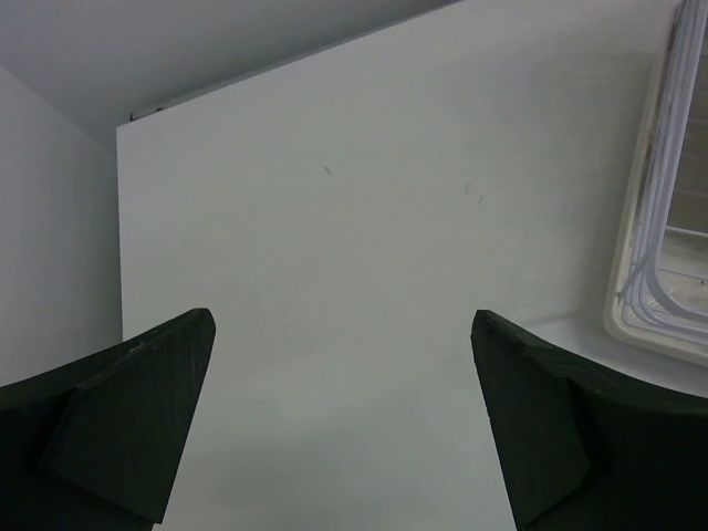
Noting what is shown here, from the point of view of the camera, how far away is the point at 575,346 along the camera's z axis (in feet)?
1.049

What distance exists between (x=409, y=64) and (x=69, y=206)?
431mm

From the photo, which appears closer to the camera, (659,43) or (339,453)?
(339,453)

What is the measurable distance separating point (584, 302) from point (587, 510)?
284mm

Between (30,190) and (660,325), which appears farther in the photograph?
(30,190)

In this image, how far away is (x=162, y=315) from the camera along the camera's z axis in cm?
40.7

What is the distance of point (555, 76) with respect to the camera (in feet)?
1.300

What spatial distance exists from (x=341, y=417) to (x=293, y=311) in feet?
0.323

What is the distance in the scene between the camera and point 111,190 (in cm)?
59.9

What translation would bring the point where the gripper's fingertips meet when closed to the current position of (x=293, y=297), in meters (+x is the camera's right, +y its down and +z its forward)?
(-0.050, 0.006, 0.233)

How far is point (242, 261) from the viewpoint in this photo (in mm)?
406

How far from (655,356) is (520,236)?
0.130 m

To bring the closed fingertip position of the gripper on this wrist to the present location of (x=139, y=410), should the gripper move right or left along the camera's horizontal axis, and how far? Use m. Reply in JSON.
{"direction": "left", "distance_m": 0.045}

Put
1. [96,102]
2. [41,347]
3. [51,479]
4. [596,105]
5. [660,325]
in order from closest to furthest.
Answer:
[51,479], [660,325], [596,105], [41,347], [96,102]

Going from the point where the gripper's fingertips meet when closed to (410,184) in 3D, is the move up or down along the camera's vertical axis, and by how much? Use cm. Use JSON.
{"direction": "up", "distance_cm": 9.5}

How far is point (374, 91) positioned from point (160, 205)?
0.250m

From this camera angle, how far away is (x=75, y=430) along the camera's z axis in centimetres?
7.8

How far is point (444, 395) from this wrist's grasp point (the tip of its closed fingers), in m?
0.209

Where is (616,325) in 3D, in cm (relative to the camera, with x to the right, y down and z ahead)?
(17.5, 3.7, 28.8)

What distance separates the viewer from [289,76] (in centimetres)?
46.6

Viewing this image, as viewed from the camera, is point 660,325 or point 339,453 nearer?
point 660,325

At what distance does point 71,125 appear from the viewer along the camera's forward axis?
0.557 metres

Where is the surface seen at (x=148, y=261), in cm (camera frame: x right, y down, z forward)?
(-20.8, -0.9, 43.0)

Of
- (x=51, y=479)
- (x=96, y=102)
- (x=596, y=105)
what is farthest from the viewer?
(x=96, y=102)

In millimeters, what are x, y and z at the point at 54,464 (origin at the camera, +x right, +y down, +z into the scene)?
(-52, 33, 73)

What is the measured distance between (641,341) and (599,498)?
263 millimetres

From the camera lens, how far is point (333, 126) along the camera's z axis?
0.433 metres
